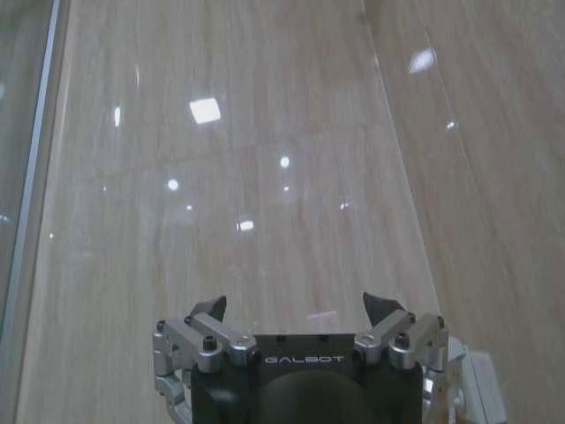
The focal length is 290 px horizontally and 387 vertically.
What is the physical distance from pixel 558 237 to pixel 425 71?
0.342 m

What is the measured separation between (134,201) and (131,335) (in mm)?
248

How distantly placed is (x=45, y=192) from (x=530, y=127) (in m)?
0.990

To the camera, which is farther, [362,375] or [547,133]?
[547,133]

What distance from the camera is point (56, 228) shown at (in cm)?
69.5

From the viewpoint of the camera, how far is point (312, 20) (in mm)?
881

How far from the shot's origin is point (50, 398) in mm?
570

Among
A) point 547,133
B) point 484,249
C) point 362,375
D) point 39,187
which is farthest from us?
point 39,187

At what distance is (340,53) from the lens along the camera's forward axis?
832 millimetres

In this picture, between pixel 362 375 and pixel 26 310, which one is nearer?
pixel 362 375

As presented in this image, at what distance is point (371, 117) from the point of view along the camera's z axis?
2.463ft

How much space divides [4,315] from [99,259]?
213 millimetres

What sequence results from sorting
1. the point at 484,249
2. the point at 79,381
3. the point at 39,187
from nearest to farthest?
the point at 484,249, the point at 79,381, the point at 39,187

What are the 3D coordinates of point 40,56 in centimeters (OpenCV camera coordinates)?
(-74.5, -37.6, 85.6)

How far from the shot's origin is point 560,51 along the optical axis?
0.278m

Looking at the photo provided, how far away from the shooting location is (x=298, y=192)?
69.4cm

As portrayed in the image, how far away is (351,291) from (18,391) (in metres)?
0.703

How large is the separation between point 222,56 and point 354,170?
0.482 m

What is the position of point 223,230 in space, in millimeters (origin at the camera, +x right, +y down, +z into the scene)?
(-143, 17, 672)

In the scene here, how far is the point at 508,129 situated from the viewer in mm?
348

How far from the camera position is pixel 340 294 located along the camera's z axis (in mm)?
607

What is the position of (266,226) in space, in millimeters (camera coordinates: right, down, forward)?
(-43, 10, 669)

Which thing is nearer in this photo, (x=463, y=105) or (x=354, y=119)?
(x=463, y=105)
